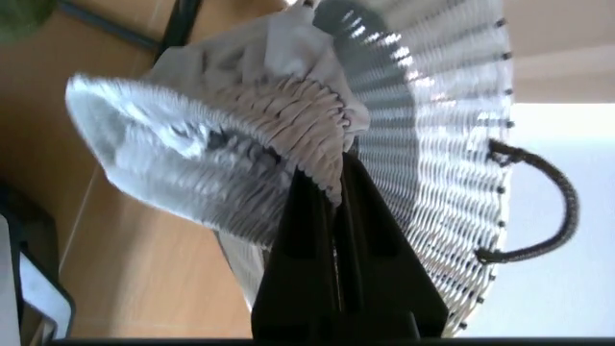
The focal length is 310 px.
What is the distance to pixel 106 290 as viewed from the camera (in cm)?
60.2

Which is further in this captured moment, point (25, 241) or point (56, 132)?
point (56, 132)

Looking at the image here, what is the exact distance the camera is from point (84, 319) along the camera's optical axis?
59.3cm

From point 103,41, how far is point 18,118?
182 mm

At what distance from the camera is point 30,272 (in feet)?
1.181

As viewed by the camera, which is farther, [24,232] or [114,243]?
[114,243]

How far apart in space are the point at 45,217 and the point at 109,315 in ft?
0.814

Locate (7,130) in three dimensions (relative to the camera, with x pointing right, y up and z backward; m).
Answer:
(-0.480, 0.071, -0.483)

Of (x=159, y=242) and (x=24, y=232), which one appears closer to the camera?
(x=24, y=232)

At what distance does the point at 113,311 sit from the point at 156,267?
11.7 centimetres

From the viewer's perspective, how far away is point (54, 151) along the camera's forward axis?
1.697 feet

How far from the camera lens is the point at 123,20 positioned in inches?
20.38

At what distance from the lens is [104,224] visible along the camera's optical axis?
57.7 cm

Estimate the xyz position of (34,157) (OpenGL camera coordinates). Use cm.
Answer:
(-45.6, 2.9, -50.6)

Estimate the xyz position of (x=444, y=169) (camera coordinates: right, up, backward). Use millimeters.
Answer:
(196, 7, -436)

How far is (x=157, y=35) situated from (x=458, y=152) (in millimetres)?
537

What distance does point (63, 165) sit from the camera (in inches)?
20.80

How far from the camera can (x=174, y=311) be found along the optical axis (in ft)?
2.223

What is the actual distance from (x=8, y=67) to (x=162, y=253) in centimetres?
40.7

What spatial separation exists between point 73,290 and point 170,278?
0.172 meters

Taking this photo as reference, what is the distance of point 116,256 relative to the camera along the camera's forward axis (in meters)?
0.599
